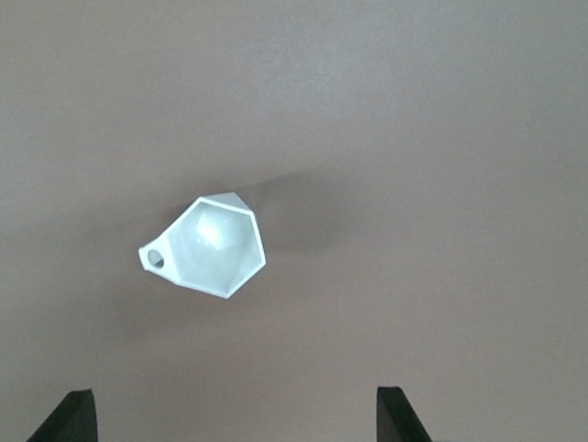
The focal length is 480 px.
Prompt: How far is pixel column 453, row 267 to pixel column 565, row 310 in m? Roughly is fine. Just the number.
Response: 0.13

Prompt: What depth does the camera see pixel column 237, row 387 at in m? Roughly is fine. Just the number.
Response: 0.52

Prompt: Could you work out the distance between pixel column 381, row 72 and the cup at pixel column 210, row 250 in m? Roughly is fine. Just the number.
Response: 0.24

